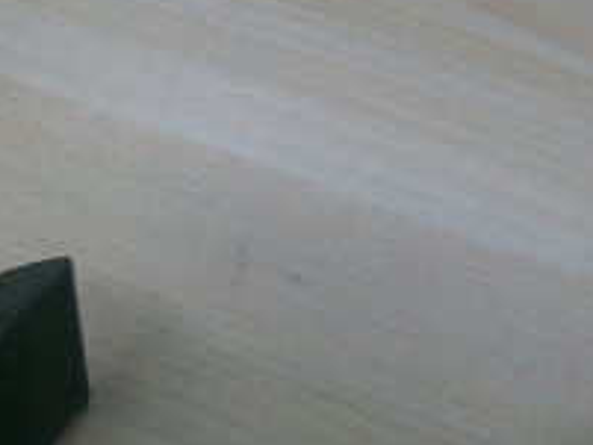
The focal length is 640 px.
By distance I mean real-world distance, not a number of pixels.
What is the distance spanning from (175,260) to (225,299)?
12mm

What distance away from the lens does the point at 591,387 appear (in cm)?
9.8

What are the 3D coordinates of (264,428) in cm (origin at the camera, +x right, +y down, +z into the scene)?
(-0.5, 3.2, 9.8)

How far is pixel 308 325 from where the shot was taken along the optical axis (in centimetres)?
10.5

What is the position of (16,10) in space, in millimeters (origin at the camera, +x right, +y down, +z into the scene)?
(-60, -45, 142)

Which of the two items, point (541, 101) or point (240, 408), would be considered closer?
point (240, 408)

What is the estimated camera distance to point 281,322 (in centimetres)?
10.5

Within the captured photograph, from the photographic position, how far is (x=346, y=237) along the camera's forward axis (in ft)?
0.368

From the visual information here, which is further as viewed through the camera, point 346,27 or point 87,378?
point 346,27

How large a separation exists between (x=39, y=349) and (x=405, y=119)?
78 millimetres

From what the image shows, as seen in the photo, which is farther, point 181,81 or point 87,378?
point 181,81

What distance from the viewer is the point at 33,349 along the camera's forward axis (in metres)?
0.074

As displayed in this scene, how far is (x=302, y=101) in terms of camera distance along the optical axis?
4.97 inches

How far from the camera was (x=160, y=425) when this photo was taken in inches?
3.90

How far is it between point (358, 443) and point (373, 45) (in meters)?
0.079

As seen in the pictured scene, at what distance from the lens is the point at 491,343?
0.334ft

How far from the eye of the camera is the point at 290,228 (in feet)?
0.372

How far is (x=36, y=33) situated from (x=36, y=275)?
0.258ft

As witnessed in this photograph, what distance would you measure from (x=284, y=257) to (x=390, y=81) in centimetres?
4.3

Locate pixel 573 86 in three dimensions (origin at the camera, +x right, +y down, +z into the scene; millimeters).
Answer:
(55, -27, 125)
